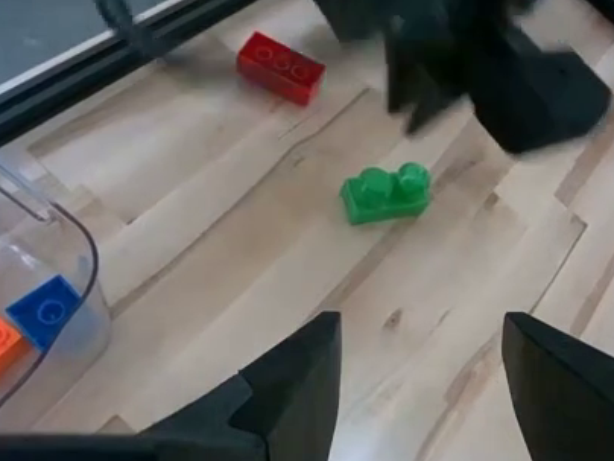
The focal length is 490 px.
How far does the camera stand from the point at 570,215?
0.423 m

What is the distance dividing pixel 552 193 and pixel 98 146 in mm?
379

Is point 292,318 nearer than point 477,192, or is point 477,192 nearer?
point 292,318

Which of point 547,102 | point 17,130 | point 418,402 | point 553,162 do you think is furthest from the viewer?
point 553,162

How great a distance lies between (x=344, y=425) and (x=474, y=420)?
96mm

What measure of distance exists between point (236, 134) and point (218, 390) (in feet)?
1.134

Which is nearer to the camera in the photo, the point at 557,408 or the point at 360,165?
the point at 557,408

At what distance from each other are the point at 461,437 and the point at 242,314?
0.175 metres

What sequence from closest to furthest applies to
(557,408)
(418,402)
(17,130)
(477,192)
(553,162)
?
(557,408), (418,402), (17,130), (477,192), (553,162)

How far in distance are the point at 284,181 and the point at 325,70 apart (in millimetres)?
121

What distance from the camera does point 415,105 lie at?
11.08 inches

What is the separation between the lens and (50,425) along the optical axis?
30.1cm

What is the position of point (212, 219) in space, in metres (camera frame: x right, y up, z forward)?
(-0.067, 0.007, 0.368)

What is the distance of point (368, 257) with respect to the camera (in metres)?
0.375

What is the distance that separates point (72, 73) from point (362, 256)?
24.8cm

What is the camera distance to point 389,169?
1.348 feet

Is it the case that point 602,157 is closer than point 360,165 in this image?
No

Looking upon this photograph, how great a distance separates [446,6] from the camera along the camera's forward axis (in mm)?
221

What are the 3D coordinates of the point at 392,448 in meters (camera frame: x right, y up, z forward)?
(0.057, -0.146, 0.320)

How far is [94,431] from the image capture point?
0.303 metres

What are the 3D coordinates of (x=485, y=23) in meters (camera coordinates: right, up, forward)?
(0.082, 0.096, 0.220)

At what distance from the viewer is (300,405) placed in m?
0.071

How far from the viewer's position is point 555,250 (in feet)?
1.330
